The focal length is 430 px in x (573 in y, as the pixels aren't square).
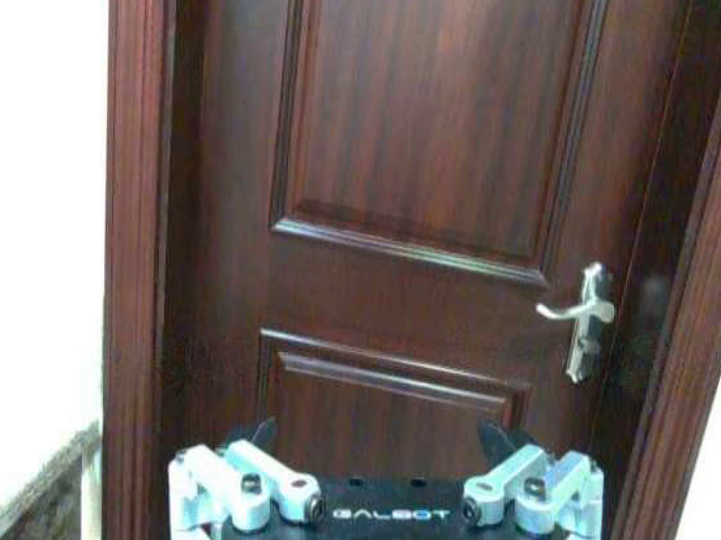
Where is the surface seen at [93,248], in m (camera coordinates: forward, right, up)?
(0.540, -0.343, 0.020)

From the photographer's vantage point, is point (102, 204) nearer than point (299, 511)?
No

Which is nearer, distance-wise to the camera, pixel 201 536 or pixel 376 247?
pixel 201 536

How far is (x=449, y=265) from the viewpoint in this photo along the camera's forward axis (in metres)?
0.644

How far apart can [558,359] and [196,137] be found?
596 mm

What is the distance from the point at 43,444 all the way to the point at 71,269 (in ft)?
0.574

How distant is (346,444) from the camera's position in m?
0.683

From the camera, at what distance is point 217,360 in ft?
2.200

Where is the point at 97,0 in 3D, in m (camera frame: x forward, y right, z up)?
(0.501, -0.310, 0.237)

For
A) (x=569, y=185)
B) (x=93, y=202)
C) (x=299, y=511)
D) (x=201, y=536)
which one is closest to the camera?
(x=299, y=511)

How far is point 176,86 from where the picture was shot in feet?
1.788

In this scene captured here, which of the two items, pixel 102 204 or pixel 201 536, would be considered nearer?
pixel 201 536

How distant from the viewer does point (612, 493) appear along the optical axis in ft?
1.991

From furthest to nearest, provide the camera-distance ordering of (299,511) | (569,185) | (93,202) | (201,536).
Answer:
(569,185), (93,202), (201,536), (299,511)

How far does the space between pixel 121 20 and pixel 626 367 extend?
752mm

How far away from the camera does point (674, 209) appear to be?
1.867ft

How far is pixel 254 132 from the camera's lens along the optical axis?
2.049 ft

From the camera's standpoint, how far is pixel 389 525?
130 mm

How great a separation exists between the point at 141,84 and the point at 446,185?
16.38 inches

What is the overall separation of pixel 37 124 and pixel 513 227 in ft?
2.103

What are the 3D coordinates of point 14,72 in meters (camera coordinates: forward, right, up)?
(0.512, -0.417, 0.179)

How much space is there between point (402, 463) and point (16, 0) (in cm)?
69.3

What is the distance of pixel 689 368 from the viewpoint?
1.804ft
